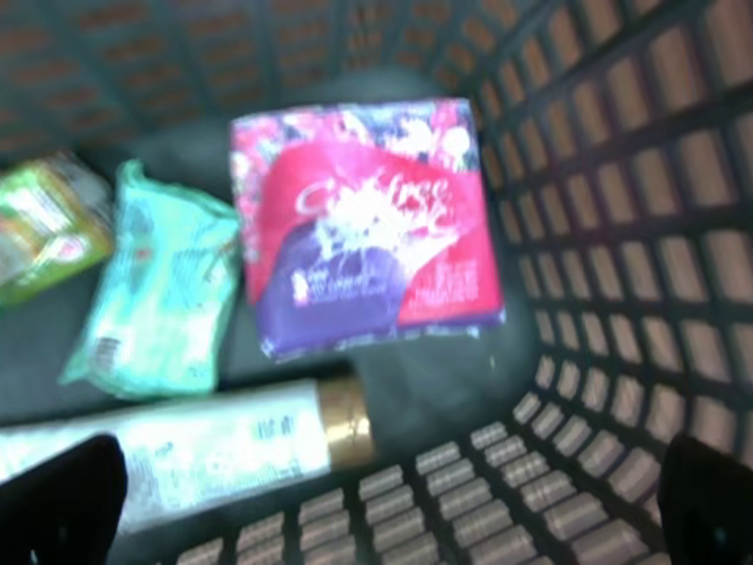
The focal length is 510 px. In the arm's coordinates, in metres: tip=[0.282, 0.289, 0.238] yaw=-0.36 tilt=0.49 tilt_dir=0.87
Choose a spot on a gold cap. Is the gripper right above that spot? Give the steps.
Gold cap: pixel (341, 393)
Spot straight below the gripper: (322, 352)
Gap right in the image ≈ 0.011 m
Gap up in the image ≈ -0.025 m
Image right, in the arm's axes = (cos(yaw), sin(yaw)) = (cos(-0.36), sin(-0.36)) = (0.936, -0.352)
Image up, in the arm's axes = (-sin(yaw), cos(yaw)) = (0.352, 0.936)
Move = gap right · image right + gap up · image up = 0.011 · (0.936, -0.352) + (-0.025) · (0.352, 0.936) = (0.001, -0.027) m
Goal = tip + move = (0.282, 0.289) + (0.001, -0.027) = (0.283, 0.262) m
Length of the move = √(0.001² + (-0.027)²) = 0.027 m
Lined up (within 0.02 m)? 0.027 ≥ 0.02, so no
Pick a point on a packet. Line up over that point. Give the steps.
Packet: pixel (146, 353)
Spot straight below the gripper: (322, 352)
Gap right in the image ≈ -0.093 m
Gap up in the image ≈ -0.005 m
Image right, in the arm's axes = (cos(yaw), sin(yaw)) = (cos(-0.36), sin(-0.36)) = (0.936, -0.352)
Image up, in the arm's axes = (-sin(yaw), cos(yaw)) = (0.352, 0.936)
Move = gap right · image right + gap up · image up = -0.093 · (0.936, -0.352) + (-0.005) · (0.352, 0.936) = (-0.089, 0.028) m
Goal = tip + move = (0.282, 0.289) + (-0.089, 0.028) = (0.193, 0.317) m
Length of the move = √((-0.089)² + 0.028²) = 0.093 m
Lined up before the move (within 0.02 m)? 0.093 ≥ 0.02, so no
